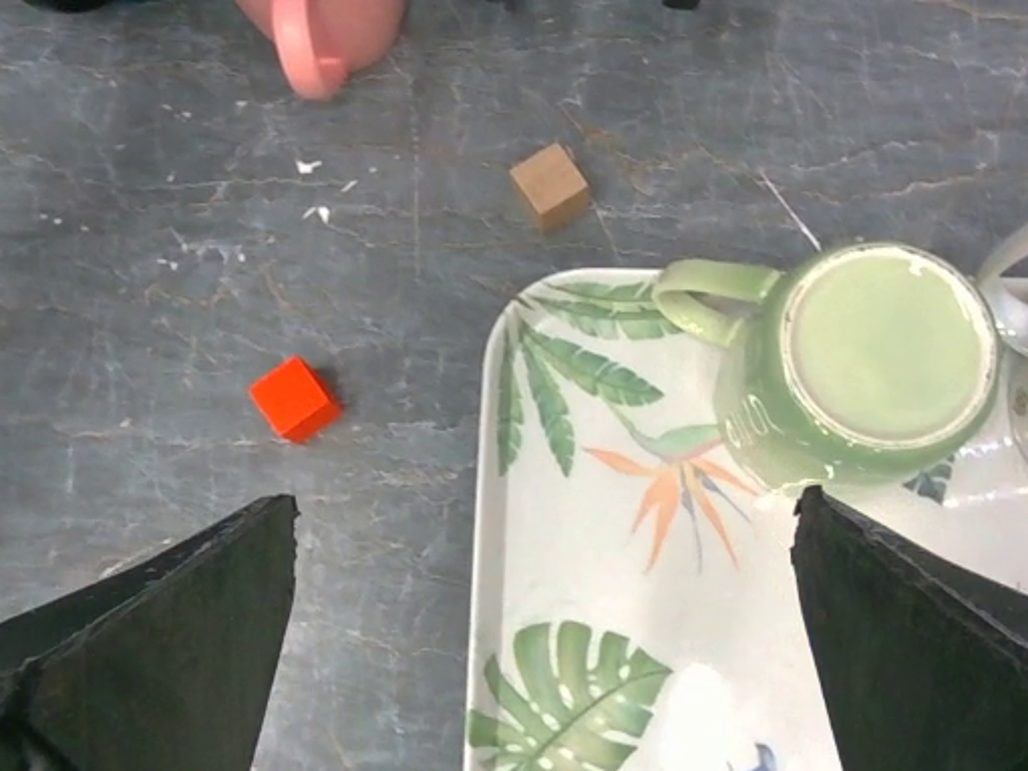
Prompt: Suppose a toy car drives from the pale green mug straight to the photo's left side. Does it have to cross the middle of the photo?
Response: yes

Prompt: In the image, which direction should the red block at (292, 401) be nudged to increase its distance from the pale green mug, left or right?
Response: left

